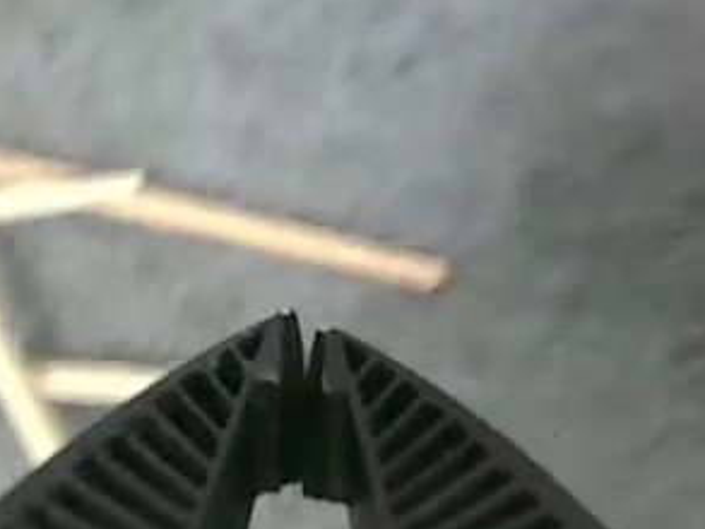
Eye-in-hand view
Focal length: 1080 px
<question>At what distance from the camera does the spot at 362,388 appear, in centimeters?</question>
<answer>11.9 centimeters</answer>
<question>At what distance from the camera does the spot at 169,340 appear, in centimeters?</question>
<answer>22.2 centimeters</answer>
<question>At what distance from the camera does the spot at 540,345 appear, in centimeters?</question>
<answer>21.3 centimeters</answer>
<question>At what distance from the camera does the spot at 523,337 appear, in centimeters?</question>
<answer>21.4 centimeters</answer>
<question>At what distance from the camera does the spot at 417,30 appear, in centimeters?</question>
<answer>22.5 centimeters</answer>
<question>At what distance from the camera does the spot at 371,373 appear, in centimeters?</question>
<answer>11.9 centimeters</answer>
